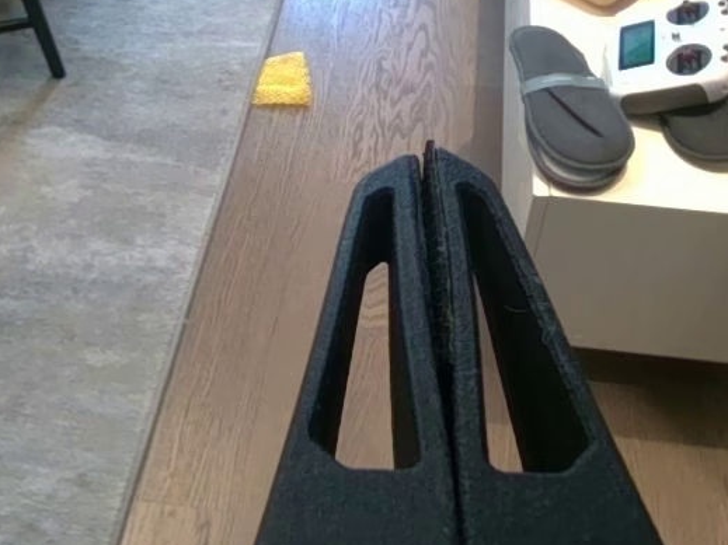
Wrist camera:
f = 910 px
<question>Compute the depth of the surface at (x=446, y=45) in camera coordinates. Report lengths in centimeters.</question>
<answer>Maybe 185.8 cm.</answer>
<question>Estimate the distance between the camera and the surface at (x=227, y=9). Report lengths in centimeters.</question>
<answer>The surface at (x=227, y=9) sits about 190.5 cm away.</answer>
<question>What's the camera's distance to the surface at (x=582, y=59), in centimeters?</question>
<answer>That's 114.7 cm.</answer>
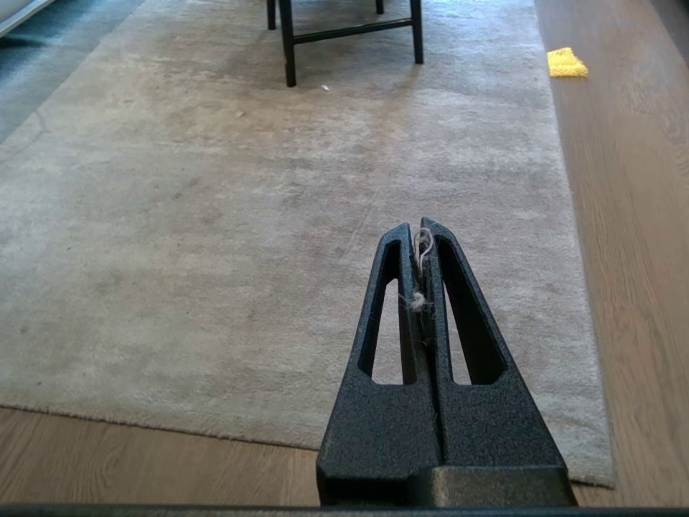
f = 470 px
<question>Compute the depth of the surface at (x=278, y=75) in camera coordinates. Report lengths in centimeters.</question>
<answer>Maybe 141.9 cm.</answer>
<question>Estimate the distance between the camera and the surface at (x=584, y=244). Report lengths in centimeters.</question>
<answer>The surface at (x=584, y=244) sits about 93.8 cm away.</answer>
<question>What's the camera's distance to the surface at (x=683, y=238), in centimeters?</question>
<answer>That's 93.2 cm.</answer>
